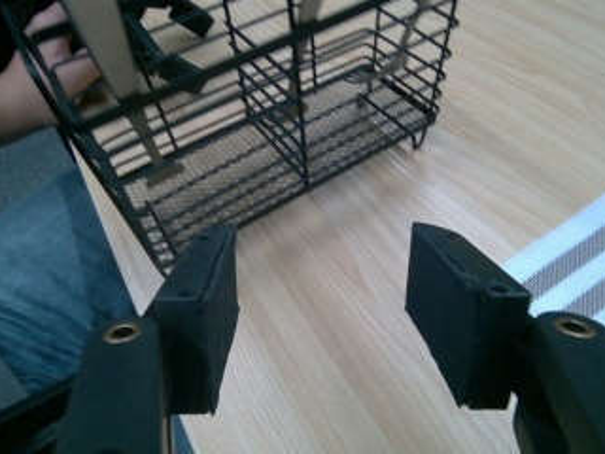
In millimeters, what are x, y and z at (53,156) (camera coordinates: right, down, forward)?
(-793, -226, 1281)

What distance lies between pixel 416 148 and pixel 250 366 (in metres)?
0.190

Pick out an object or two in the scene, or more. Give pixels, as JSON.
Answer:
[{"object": "basket", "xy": [269, 114]}]

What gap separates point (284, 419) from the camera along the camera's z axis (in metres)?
0.202

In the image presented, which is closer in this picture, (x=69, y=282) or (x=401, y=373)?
(x=401, y=373)

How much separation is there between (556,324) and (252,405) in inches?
6.75

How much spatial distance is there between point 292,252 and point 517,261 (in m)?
0.133

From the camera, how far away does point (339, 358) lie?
21.8 cm

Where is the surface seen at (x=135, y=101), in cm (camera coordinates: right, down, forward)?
(-6.5, -4.9, 15.8)

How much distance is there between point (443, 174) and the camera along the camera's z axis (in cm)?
28.5

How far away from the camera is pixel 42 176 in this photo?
1231 millimetres

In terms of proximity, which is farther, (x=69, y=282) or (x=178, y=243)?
(x=69, y=282)

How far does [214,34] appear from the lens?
0.415m

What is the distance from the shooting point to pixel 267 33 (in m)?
0.416

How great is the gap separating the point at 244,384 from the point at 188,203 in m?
0.132

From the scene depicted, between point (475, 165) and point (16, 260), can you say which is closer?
point (475, 165)

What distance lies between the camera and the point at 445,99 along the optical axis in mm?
330

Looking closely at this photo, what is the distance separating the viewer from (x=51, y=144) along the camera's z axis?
1.310 metres
